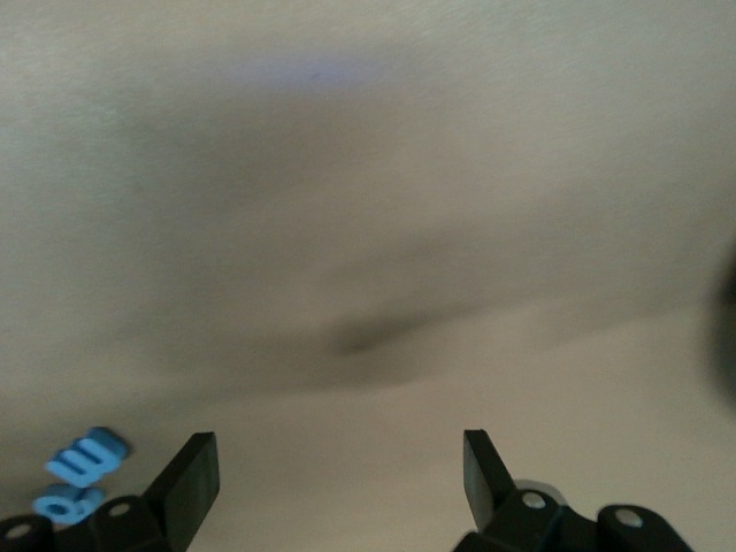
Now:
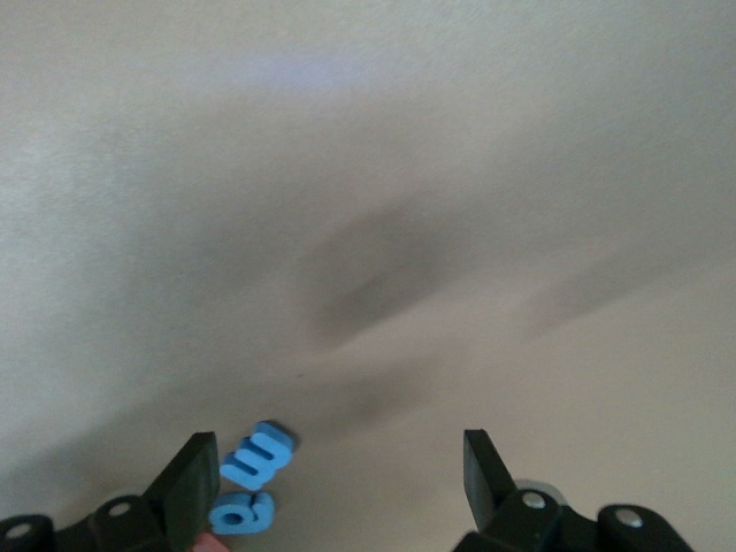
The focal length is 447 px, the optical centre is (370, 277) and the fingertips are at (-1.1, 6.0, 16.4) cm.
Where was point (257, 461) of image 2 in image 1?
[84, 463]
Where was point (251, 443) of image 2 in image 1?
[82, 446]
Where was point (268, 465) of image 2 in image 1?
[95, 468]
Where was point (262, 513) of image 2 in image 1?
[88, 507]
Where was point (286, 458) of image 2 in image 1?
[114, 464]
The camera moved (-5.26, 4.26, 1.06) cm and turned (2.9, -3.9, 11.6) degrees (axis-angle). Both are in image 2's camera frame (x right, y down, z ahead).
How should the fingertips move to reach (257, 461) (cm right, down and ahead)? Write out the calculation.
Match in image 1: (84, 463)
Lens distortion: small
Without the rotation = (84, 463) rotated by (-2.9, 3.9, -11.6) degrees = (163, 533)
Disparity in x = 163 - 257 = -94 px
Pixels from centre = 163 - 370 = -207 px
Depth = (focal length · move right - pixels from centre · move ahead) / disparity = (447 · (-5.26) - (-207) · 1.06) / (-94) = (-2351.22 - (-219.42)) / (-94) = -2131.8 / (-94) = 22.7 cm
Right of the camera = (x - centre x) · depth / focal length = (257 - 370) · 22.7 / 447 = -5.7 cm
Down from the camera = (y - centre y) · depth / focal length = (461 - 277) · 22.7 / 447 = 9.3 cm
From the fingertips = (right, down, depth) - fingertips = (-5.7, 9.3, 22.7) - (-1.1, 6.0, 16.4) = (-4.6, 3.3, 6.3) cm
Between the fingers? no
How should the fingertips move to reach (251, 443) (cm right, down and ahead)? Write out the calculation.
Match in image 1: (82, 446)
Lens distortion: small
Without the rotation = (82, 446) rotated by (-2.9, 3.9, -11.6) degrees = (158, 516)
Disparity in x = 158 - 251 = -93 px
Pixels from centre = 158 - 370 = -212 px
Depth = (focal length · move right - pixels from centre · move ahead) / disparity = (447 · (-5.26) - (-212) · 1.06) / (-93) = (-2351.22 - (-224.72)) / (-93) = -2126.5 / (-93) = 22.9 cm
Right of the camera = (x - centre x) · depth / focal length = (251 - 370) · 22.9 / 447 = -6.1 cm
Down from the camera = (y - centre y) · depth / focal length = (443 - 277) · 22.9 / 447 = 8.5 cm
From the fingertips = (right, down, depth) - fingertips = (-6.1, 8.5, 22.9) - (-1.1, 6.0, 16.4) = (-5.0, 2.5, 6.5) cm
Between the fingers? no
